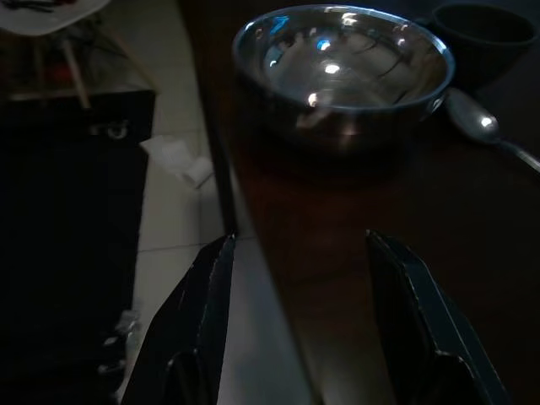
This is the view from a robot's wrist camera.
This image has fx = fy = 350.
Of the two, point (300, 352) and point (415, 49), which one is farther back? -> Point (415, 49).
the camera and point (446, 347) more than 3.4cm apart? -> Yes.
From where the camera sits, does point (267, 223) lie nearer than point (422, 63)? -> Yes.
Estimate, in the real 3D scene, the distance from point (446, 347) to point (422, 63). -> 28.3cm.
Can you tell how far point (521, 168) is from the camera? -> 28.5cm.
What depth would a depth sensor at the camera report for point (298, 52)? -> 31.9cm.
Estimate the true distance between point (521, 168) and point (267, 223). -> 21.9cm.
